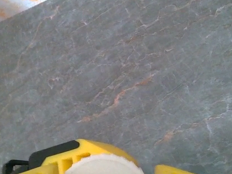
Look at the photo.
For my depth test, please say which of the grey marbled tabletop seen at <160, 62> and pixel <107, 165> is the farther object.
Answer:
grey marbled tabletop seen at <160, 62>
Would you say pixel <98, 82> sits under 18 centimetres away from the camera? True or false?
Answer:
False.
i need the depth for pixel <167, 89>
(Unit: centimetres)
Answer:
36.0
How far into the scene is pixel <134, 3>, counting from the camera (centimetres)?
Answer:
42.3
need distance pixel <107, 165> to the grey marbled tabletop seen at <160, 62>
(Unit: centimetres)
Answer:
31.0
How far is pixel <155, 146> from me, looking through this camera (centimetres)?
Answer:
35.1
